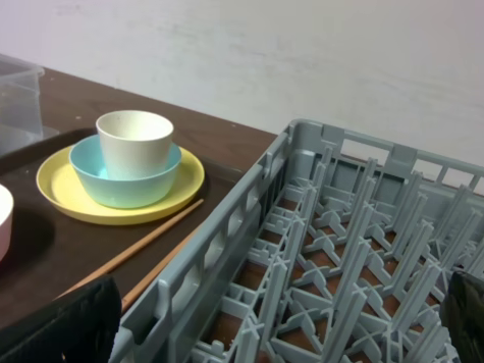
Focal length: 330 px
Would you need to subtract from the light blue bowl at pixel (x=128, y=194)'s x-coordinate to reach the centre's x?
(A) no
(B) yes
-> A
If the photo were mistakenly rotated 180 degrees and then flipped top-to-bottom, which side of centre would the light blue bowl at pixel (x=128, y=194) be on, left or right?
(A) left
(B) right
-> B
